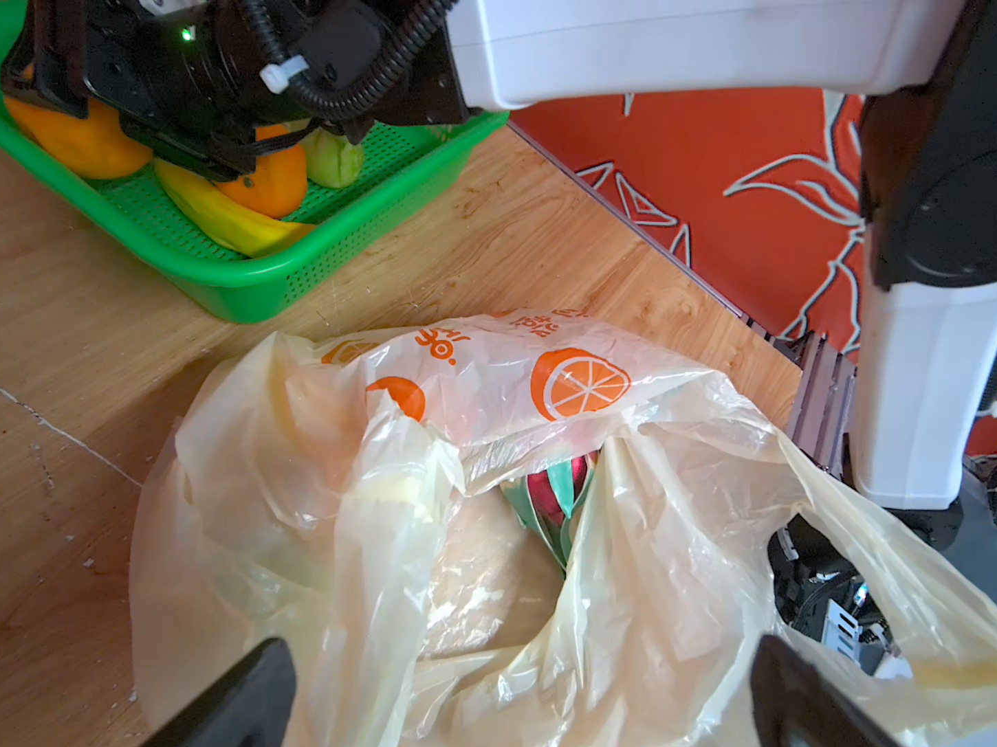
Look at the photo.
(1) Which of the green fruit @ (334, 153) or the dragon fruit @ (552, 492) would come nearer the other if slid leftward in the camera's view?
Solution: the dragon fruit
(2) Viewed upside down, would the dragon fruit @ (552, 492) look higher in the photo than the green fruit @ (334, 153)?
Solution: yes
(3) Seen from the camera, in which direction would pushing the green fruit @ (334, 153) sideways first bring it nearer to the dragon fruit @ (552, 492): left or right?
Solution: right
